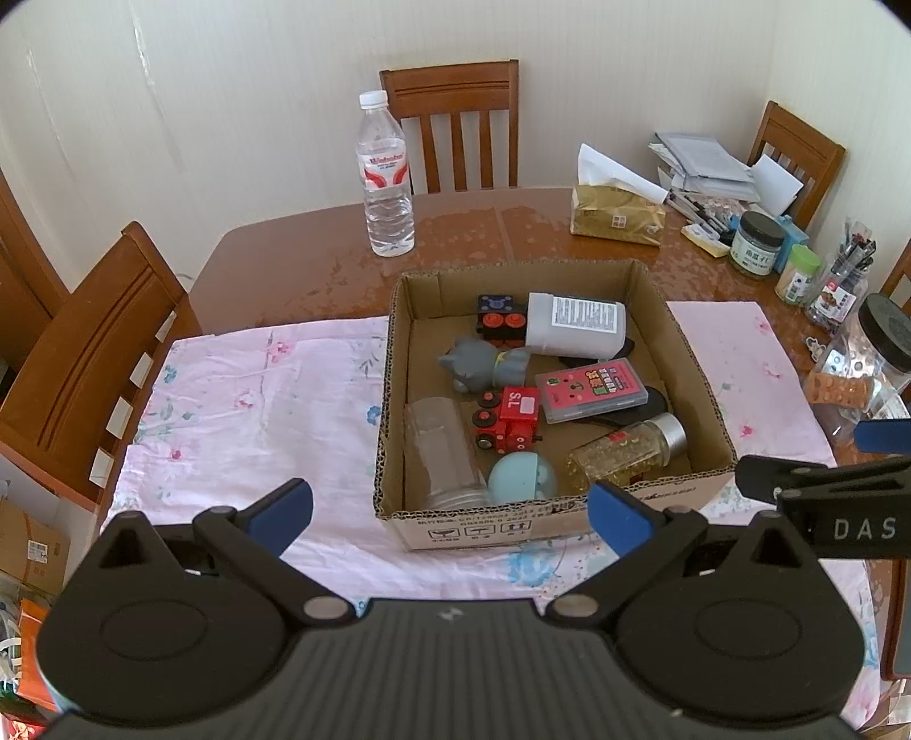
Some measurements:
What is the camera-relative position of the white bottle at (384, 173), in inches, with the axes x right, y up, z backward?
(-3.0, 9.6, -17.7)
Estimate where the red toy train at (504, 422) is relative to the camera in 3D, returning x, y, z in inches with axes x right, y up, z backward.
(1.6, -1.2, -12.3)
